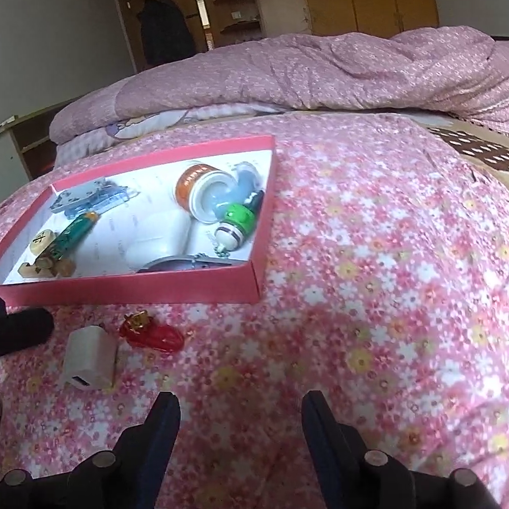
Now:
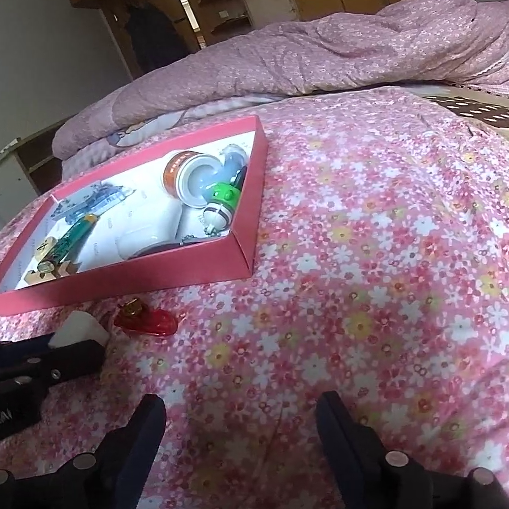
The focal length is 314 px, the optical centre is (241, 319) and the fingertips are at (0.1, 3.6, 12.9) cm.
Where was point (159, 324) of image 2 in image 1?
[165, 339]
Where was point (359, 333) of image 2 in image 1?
[360, 368]
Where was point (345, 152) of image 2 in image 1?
[356, 185]
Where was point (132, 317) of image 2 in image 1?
[138, 330]
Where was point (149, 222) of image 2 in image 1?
[158, 233]
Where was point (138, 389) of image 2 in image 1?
[142, 402]
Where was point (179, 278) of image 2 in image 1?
[188, 296]
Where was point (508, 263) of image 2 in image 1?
[496, 313]
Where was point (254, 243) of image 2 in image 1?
[264, 269]
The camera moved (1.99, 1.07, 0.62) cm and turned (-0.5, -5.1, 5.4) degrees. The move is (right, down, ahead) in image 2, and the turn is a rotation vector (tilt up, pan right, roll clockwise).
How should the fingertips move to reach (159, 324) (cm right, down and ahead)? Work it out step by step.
Same point in image 1: (165, 339)
Lens distortion: small
Without the rotation = (165, 339) rotated by (0.5, 5.1, -5.4) degrees = (196, 342)
Disparity in x = 196 - 159 = 37 px
Pixels from centre = 196 - 241 = -45 px
Depth = (focal length · move right - pixels from centre · move ahead) / disparity = (314 · 1.99 - (-45) · 0.62) / 37 = (624.86 - (-27.9)) / 37 = 652.76 / 37 = 17.6 cm
Right of the camera = (x - centre x) · depth / focal length = (159 - 241) · 17.6 / 314 = -4.6 cm
Down from the camera = (y - centre y) · depth / focal length = (324 - 319) · 17.6 / 314 = 0.3 cm
From the fingertips = (right, down, depth) - fingertips = (-4.6, 0.3, 17.6) - (0.1, 3.6, 12.9) = (-4.7, -3.3, 4.7) cm
Is that point where the fingertips would close? no
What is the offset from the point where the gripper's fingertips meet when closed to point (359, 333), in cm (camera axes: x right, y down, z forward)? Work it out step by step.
Same point in image 1: (360, 368)
Lens distortion: small
Without the rotation = (360, 368) rotated by (0.5, 5.1, -5.4) degrees = (397, 354)
Disparity in x = 397 - 359 = 38 px
Pixels from centre = 397 - 241 = 156 px
Depth = (focal length · move right - pixels from centre · move ahead) / disparity = (314 · 1.99 - 156 · 0.62) / 38 = (624.86 - 96.72) / 38 = 528.14 / 38 = 13.9 cm
Right of the camera ≈ 5.5 cm
Down from the camera ≈ 0.7 cm
From the fingertips = (right, down, depth) - fingertips = (5.5, 0.7, 13.9) - (0.1, 3.6, 12.9) = (5.4, -2.9, 1.0) cm
Is that point where the fingertips would close? no
